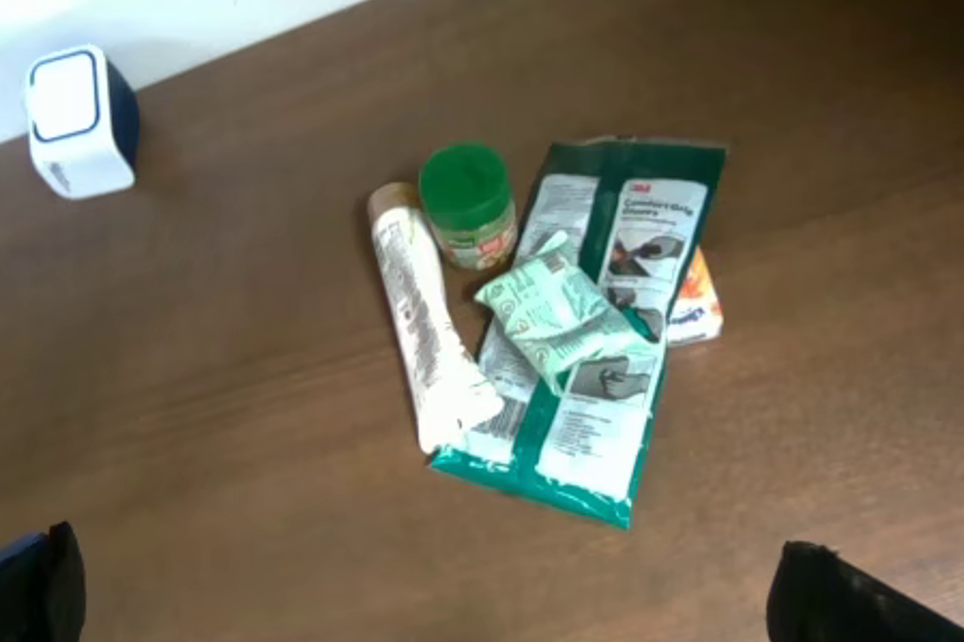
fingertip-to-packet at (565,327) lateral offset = right by 10.8 cm
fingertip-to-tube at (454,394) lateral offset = right by 2.9 cm
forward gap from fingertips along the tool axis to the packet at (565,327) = 37.3 cm
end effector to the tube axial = 35.2 cm
